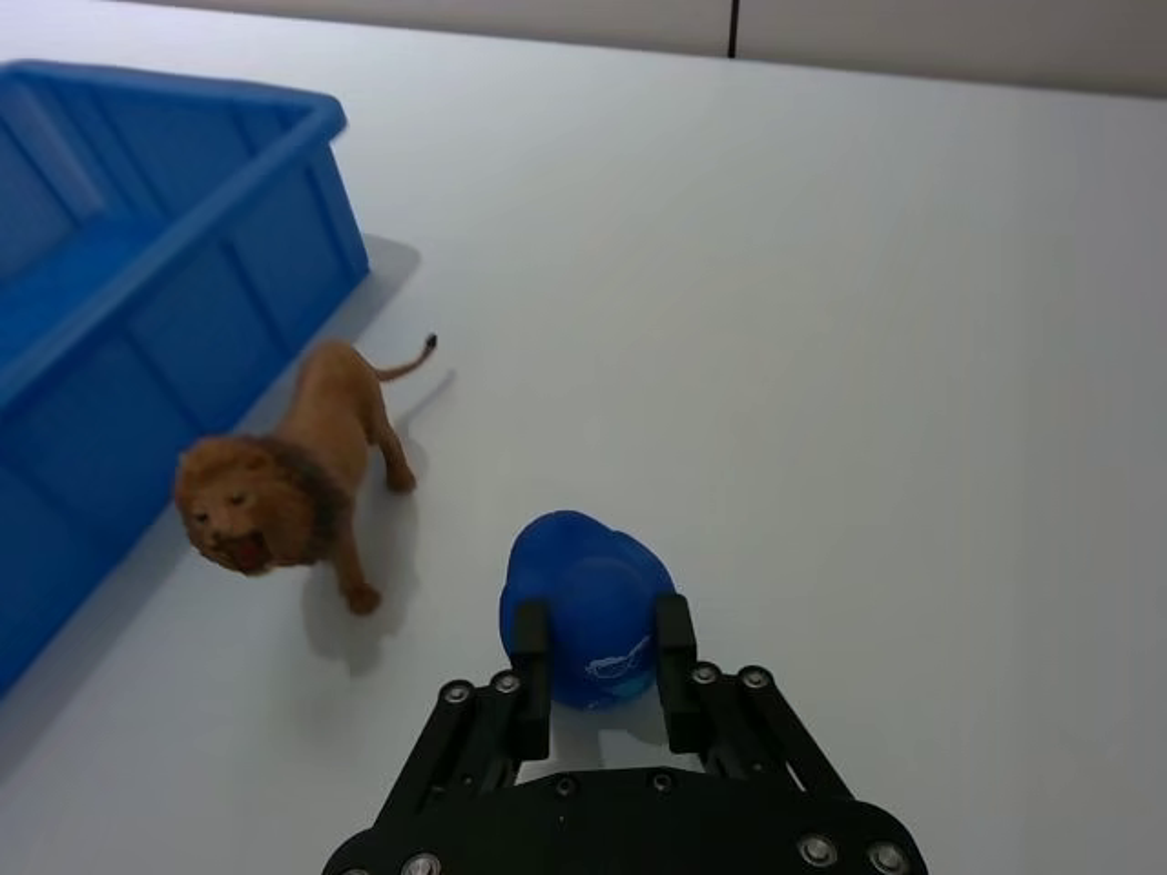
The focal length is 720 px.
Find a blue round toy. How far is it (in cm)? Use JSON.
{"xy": [597, 578], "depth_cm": 16.9}
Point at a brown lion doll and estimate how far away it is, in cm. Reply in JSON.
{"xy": [265, 502], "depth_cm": 16.1}
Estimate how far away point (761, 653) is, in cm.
19.5
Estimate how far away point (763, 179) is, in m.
0.33
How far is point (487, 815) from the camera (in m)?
0.11
